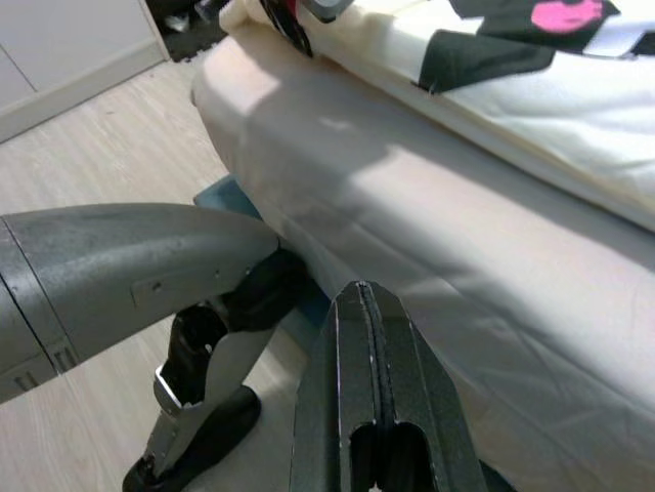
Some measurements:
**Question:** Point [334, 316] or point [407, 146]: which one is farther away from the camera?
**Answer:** point [407, 146]

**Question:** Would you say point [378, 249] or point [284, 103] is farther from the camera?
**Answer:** point [284, 103]

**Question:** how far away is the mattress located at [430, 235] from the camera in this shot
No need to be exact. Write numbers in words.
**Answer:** nine inches

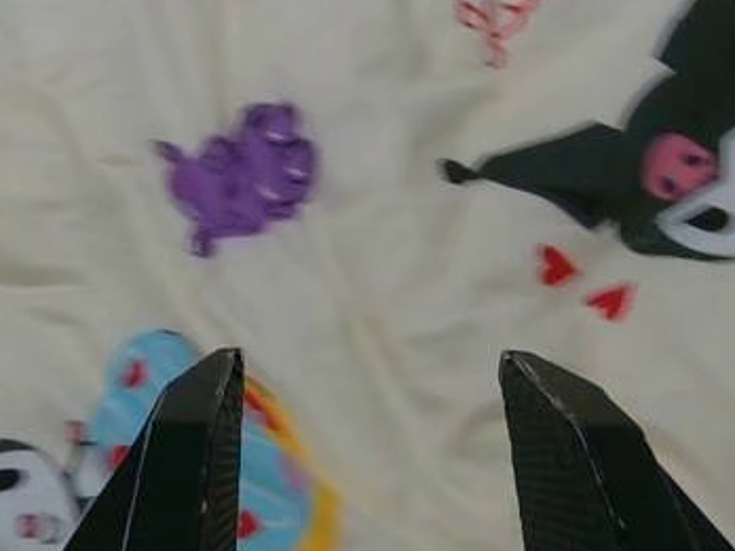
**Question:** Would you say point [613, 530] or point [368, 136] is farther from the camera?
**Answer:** point [368, 136]

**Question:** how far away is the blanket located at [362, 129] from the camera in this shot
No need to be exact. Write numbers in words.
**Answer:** twenty inches

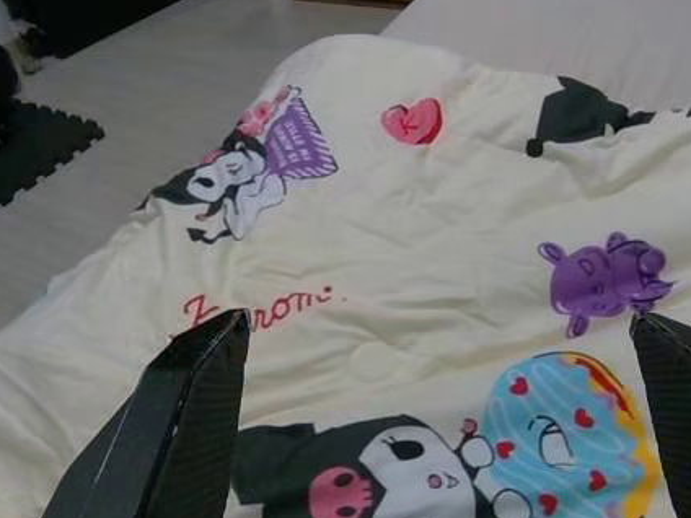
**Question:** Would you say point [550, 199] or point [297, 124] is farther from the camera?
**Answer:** point [297, 124]

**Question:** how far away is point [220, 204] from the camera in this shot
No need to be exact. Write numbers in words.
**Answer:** twenty-seven inches

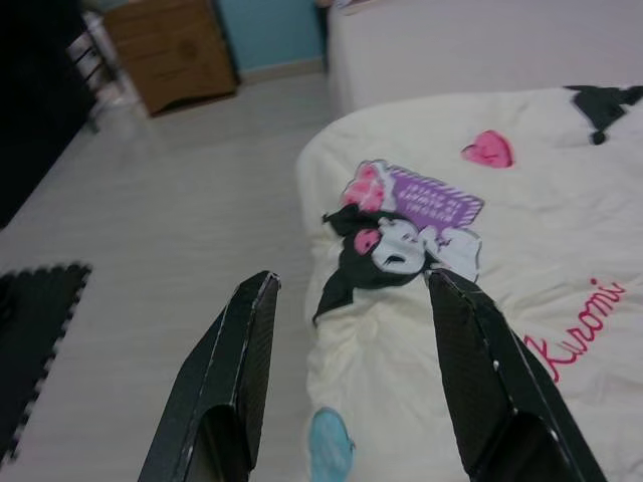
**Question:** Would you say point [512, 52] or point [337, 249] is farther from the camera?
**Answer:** point [512, 52]

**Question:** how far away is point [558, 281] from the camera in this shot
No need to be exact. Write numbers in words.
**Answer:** seventeen inches

